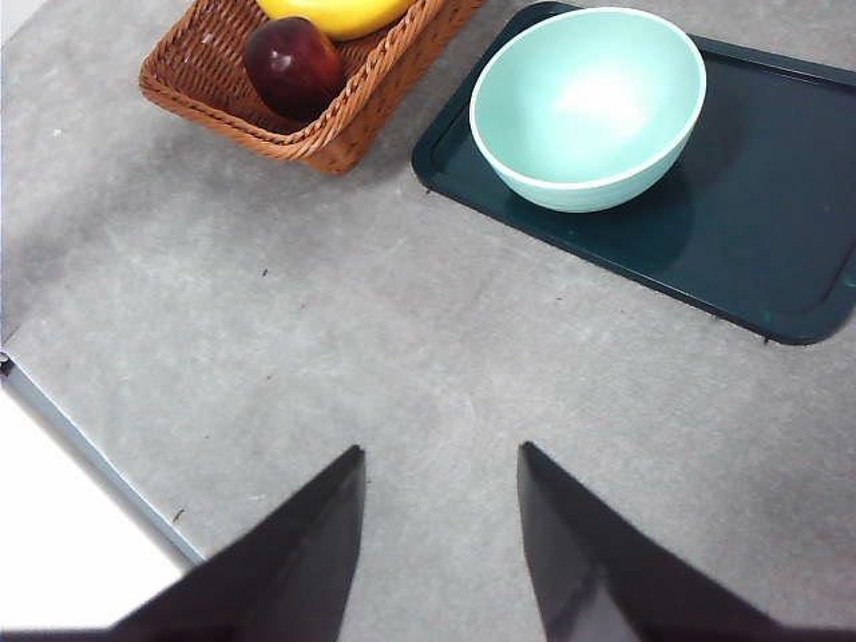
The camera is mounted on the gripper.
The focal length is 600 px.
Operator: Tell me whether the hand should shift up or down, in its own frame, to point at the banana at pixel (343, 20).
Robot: up
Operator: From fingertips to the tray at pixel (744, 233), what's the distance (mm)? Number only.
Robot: 263
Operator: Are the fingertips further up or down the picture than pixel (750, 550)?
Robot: up
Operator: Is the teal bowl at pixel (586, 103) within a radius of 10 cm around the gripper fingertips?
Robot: no
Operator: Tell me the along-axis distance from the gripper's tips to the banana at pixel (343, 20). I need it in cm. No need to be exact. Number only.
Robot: 37
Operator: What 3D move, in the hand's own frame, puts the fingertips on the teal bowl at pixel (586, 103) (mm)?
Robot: 89 to the right, 61 up and 286 forward
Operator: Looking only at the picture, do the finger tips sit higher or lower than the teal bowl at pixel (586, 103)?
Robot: lower
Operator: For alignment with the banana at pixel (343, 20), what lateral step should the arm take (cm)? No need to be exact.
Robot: 7 to the left
